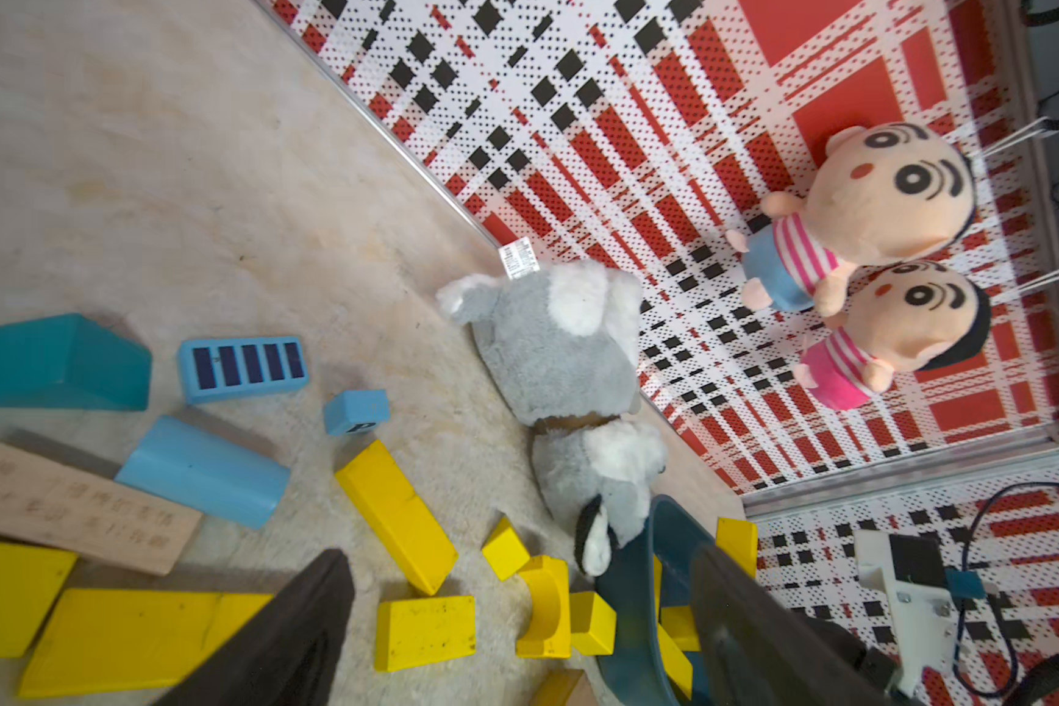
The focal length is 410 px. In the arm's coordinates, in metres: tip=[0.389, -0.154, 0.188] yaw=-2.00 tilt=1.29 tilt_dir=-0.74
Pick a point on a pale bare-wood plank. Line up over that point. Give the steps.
Pale bare-wood plank: pixel (66, 506)
Where the gripper would land: (243, 633)
Offset right in the picture ≈ -0.081 m
Offset up in the picture ≈ 0.031 m
Picture right, in the arm's axes = (cos(yaw), sin(yaw)) = (cos(-2.00), sin(-2.00)) = (-0.416, -0.909)
Picture up, in the arm's axes = (-sin(yaw), cos(yaw)) = (0.909, -0.416)
Move = offset right × picture right + offset up × picture up = -0.081 × (-0.416, -0.909) + 0.031 × (0.909, -0.416) = (0.062, 0.061) m
New position = tip + move = (0.389, -0.154) + (0.062, 0.061) = (0.451, -0.093) m
Distance to move = √(0.062² + 0.061²) = 0.087 m
Lined up before moving (within 0.02 m)? 0.087 ≥ 0.02, so no
